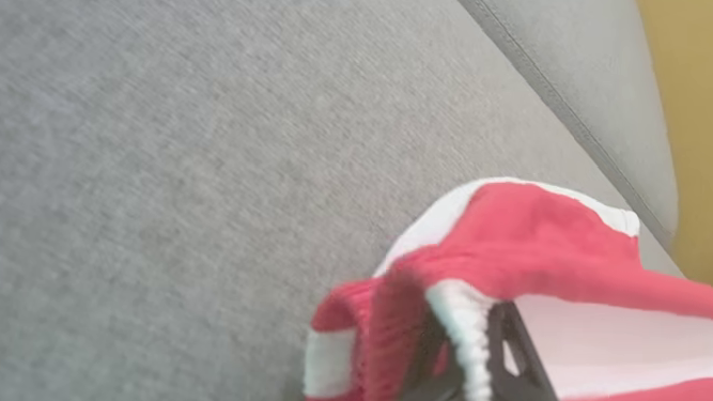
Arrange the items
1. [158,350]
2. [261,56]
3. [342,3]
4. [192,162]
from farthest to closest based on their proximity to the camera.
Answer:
[342,3], [261,56], [192,162], [158,350]

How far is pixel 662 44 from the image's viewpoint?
1032mm

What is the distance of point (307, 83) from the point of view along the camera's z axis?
18.9 cm

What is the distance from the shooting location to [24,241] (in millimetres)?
118

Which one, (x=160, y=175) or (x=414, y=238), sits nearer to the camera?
(x=160, y=175)

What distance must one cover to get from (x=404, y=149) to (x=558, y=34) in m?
0.417

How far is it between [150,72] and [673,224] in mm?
710

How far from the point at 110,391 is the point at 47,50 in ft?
0.259

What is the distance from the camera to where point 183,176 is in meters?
0.145

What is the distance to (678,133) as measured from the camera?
0.840m

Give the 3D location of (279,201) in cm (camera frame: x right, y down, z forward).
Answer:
(-2.1, 0.1, 16.0)

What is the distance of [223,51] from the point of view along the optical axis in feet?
0.566

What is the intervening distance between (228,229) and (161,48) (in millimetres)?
53

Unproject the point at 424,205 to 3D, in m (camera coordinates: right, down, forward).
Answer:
(0.026, 0.002, 0.200)

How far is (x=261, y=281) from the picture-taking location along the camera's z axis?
145 millimetres

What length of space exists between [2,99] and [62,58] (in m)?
0.018

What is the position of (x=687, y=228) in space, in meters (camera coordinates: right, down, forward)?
(0.495, 0.036, 0.708)

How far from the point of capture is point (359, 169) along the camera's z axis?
18.7cm

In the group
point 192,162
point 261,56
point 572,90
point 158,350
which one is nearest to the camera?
point 158,350

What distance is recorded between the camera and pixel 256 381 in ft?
0.436

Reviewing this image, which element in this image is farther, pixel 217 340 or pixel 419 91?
pixel 419 91

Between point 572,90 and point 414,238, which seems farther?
point 572,90

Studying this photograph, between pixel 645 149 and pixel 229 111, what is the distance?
1.993 ft
